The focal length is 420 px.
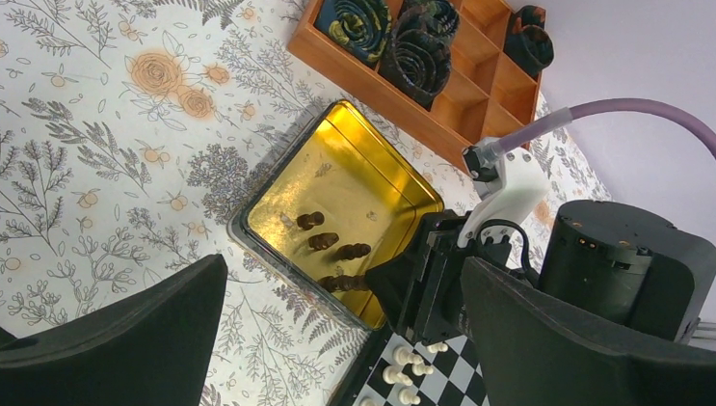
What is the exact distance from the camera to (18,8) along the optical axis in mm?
327

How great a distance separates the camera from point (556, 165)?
697mm

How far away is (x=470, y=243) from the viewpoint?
11.27 inches

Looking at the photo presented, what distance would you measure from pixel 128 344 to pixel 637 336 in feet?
0.335

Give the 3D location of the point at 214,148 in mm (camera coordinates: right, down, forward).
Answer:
(-136, -52, 391)

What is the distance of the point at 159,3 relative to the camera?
388 mm

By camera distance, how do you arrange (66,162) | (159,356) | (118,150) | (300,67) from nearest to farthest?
(159,356), (66,162), (118,150), (300,67)

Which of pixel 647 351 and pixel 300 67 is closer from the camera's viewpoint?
pixel 647 351

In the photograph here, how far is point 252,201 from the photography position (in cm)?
35.9

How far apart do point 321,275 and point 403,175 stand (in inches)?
5.74

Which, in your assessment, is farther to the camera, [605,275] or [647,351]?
[605,275]

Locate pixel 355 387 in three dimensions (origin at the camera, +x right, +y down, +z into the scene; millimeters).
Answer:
(-3, 184, 406)

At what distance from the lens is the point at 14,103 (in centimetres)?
31.4

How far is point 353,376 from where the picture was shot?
412 millimetres

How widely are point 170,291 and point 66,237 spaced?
0.904ft

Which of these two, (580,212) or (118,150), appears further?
(118,150)

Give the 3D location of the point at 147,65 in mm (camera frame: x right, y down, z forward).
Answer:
(-190, -124, 373)

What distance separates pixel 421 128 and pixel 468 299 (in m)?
0.388

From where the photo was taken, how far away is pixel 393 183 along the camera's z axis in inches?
19.25

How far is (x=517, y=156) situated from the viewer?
27.4cm

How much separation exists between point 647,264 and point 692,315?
0.108ft

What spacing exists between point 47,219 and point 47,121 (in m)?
0.079

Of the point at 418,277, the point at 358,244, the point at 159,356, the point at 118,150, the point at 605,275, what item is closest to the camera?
the point at 159,356
